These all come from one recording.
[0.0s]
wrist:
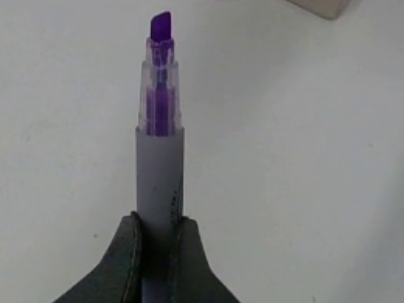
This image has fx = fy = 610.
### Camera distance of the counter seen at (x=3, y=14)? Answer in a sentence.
I'd estimate 58.9 cm.

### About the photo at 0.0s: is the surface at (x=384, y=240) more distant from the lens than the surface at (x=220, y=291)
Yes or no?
yes

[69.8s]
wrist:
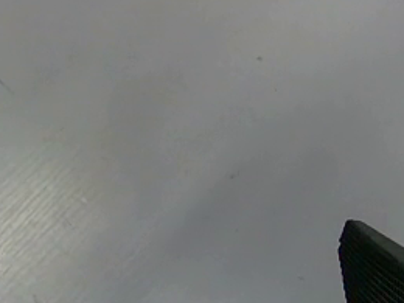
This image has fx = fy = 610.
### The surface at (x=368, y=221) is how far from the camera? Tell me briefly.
Somewhere near 39.5 cm.

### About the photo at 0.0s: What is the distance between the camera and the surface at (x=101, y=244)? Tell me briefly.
Roughly 48.4 cm.

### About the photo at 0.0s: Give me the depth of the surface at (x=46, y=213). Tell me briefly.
About 49.6 cm from the camera.

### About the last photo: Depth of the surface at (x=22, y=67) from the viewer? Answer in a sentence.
That's 37.4 cm.

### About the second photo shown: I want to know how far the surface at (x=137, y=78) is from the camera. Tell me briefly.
Roughly 38.3 cm.

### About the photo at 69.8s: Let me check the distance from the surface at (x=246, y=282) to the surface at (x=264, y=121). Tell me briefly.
10.2 cm

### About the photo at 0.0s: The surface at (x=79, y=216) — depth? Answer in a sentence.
The camera is 49.5 cm from the surface at (x=79, y=216).

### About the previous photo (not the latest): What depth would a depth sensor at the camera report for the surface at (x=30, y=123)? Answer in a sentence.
I'd say 53.4 cm.

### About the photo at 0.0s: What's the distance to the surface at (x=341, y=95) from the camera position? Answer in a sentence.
The depth is 55.2 cm.

